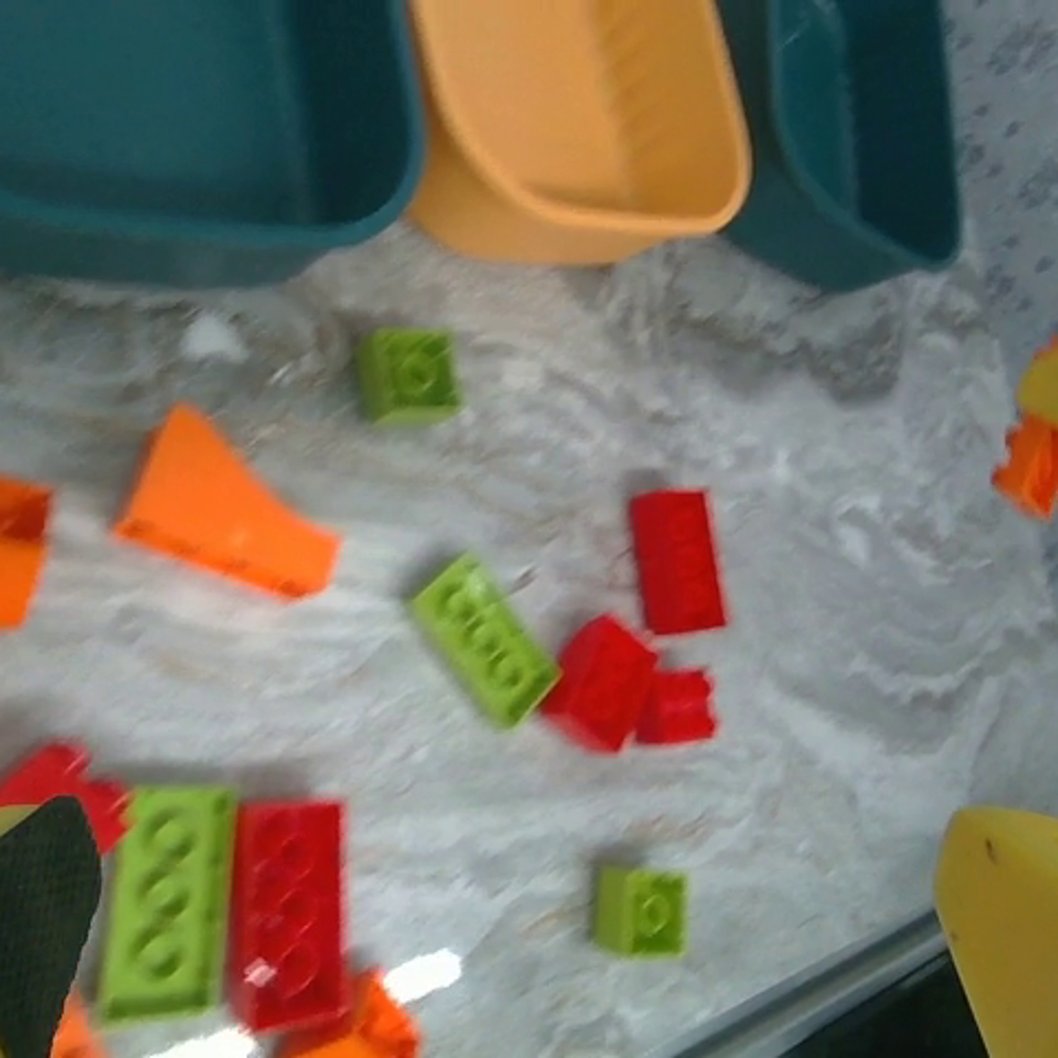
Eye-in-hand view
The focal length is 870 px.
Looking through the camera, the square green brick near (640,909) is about 33 cm away.
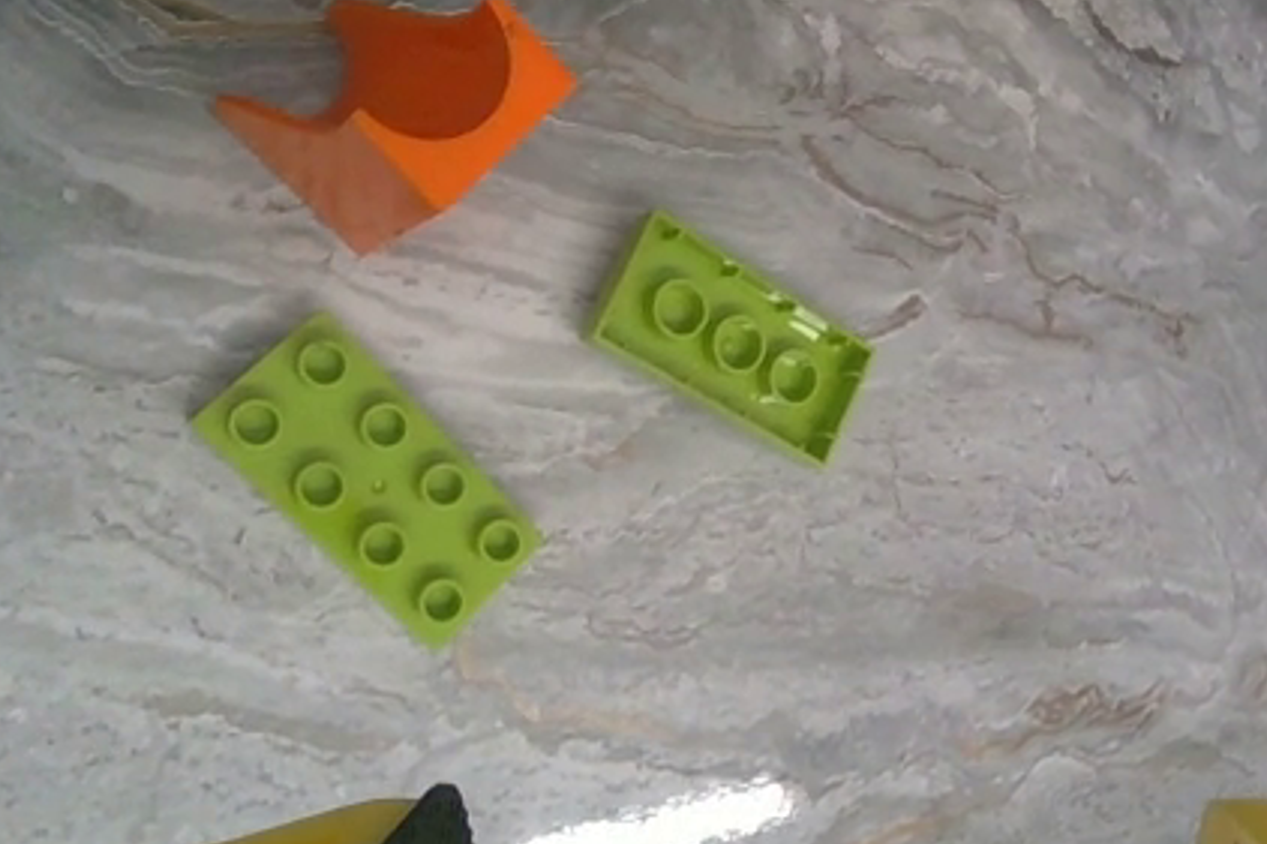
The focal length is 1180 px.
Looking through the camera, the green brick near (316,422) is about 22 cm away.
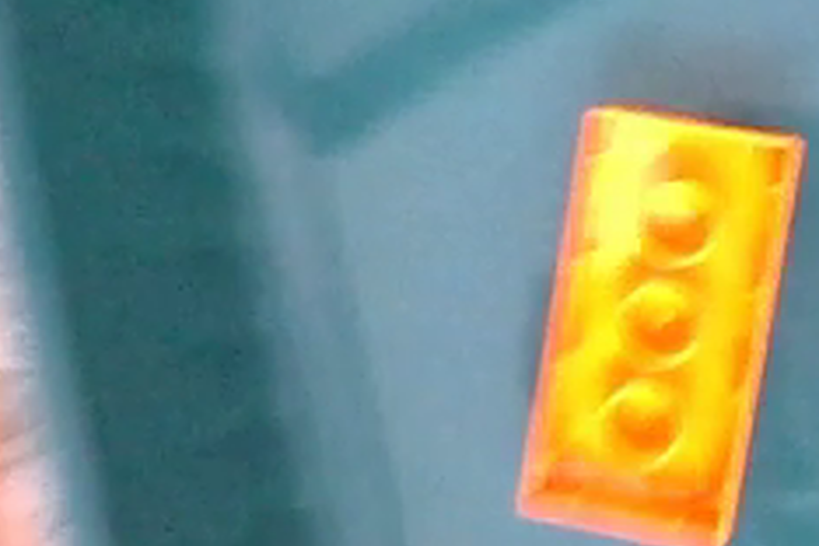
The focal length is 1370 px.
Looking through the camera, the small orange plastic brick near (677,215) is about 21 cm away.
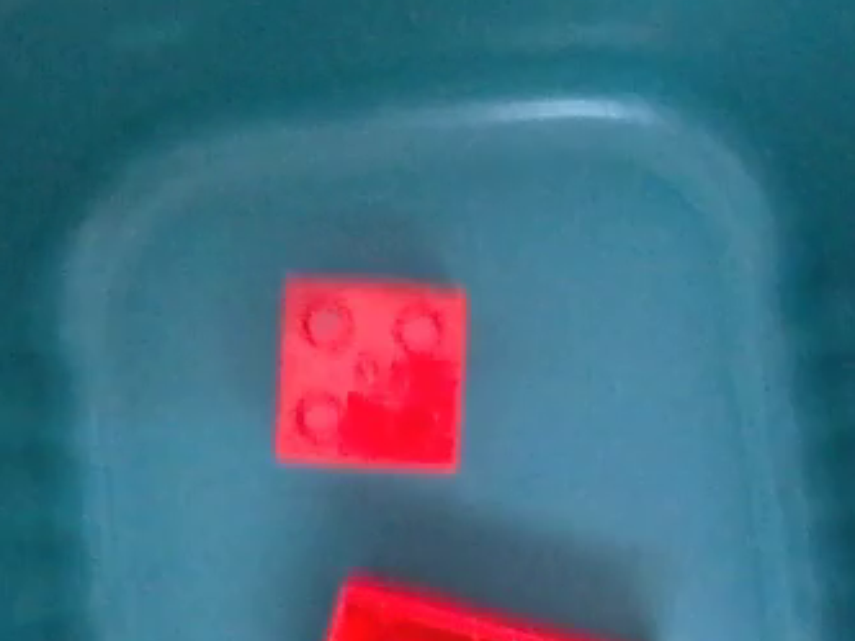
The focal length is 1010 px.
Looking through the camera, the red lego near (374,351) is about 17 cm away.
